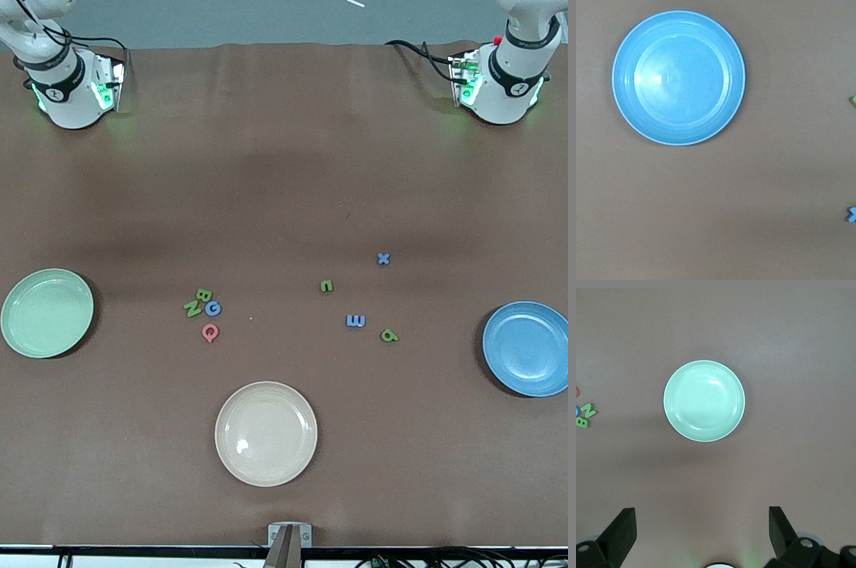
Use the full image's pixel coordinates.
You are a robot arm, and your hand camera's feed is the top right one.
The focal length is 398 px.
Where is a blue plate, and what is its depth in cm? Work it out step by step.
Position in the image: (677, 77)
Opposite edges: (611, 78), (746, 78)
Size in pixels = 746 − 611 = 135 px
Real size ≈ 20.2 cm
Depth = focal length × real size / size in pixels = 398 × 20.2 / 135 = 59.6 cm
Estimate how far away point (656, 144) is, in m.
0.631
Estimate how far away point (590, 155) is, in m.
0.638
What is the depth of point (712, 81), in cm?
60.9
